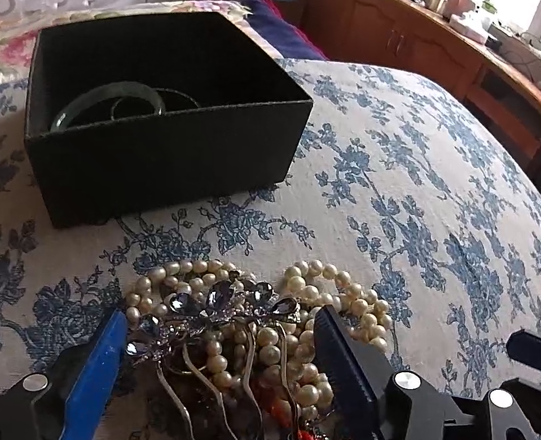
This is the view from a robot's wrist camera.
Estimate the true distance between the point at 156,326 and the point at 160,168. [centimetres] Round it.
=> I'd say 7 centimetres.
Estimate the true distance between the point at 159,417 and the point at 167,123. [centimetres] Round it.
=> I'd say 11 centimetres.
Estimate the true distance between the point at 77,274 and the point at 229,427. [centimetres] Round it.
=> I'd say 9 centimetres.
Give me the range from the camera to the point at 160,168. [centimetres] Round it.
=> Estimated at 15 centimetres.
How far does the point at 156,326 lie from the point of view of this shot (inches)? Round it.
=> 4 inches, roughly.
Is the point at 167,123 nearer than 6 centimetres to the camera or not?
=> no
